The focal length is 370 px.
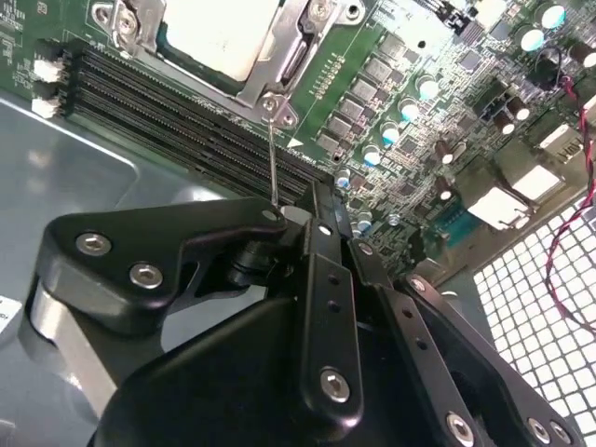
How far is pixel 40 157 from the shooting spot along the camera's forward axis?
0.584 feet

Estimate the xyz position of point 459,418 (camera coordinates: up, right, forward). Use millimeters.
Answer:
(-36, 30, 67)

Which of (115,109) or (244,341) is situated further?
(115,109)

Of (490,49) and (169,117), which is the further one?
(169,117)

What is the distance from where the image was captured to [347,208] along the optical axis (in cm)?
21.8

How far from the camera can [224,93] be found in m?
0.18

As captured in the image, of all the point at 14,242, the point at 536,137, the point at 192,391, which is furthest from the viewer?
the point at 536,137

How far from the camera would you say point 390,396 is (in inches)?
2.91

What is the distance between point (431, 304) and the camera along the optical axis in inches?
4.25

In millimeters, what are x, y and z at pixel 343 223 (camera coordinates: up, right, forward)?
(-1, 17, 136)

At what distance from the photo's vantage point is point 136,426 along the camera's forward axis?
0.165ft

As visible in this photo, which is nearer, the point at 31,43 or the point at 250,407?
the point at 250,407

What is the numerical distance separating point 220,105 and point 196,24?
3.9 centimetres

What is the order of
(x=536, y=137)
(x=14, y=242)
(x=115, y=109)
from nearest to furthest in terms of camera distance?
1. (x=14, y=242)
2. (x=536, y=137)
3. (x=115, y=109)

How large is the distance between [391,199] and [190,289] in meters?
0.15

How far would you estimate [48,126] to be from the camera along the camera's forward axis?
7.59 inches

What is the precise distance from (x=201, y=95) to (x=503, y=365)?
0.17 m

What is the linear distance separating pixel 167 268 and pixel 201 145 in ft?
0.45

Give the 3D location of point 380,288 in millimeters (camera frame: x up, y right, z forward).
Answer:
(-18, 23, 100)

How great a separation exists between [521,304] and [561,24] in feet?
0.38

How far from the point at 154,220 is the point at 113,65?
0.13 meters

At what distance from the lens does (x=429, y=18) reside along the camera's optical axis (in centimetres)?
15.1

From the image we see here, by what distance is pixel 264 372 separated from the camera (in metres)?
0.07
